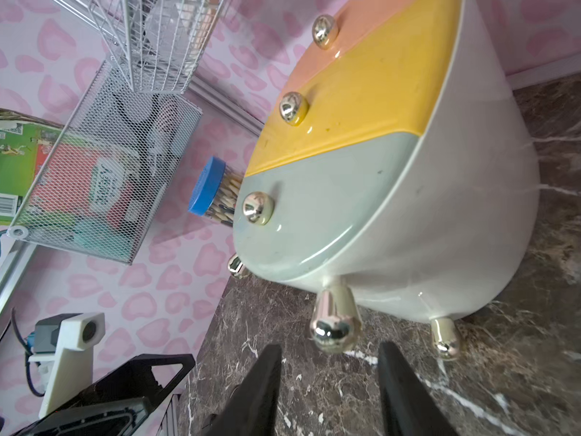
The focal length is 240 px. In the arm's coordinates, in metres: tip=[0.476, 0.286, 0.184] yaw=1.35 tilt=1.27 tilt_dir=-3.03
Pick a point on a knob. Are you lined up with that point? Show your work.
Knob: at (332, 300)
Spot straight below the gripper: (487, 392)
Offset right in the picture: about 0.004 m
Offset up in the picture: about 0.020 m
Picture right, in the arm's axes = (cos(yaw), sin(yaw)) = (cos(1.35), sin(1.35)) = (0.219, 0.976)
Picture up, in the arm's axes = (-sin(yaw), cos(yaw)) = (-0.976, 0.219)
Move = offset right * picture right + offset up * picture up = 0.004 * (0.219, 0.976) + 0.020 * (-0.976, 0.219) = (-0.019, 0.008) m
Goal = tip + move = (0.476, 0.286) + (-0.019, 0.008) = (0.457, 0.294) m
Length of the move = sqrt((-0.019)^2 + 0.008^2) = 0.021 m
Lined up (within 0.02 m)? 0.021 >= 0.02, so no
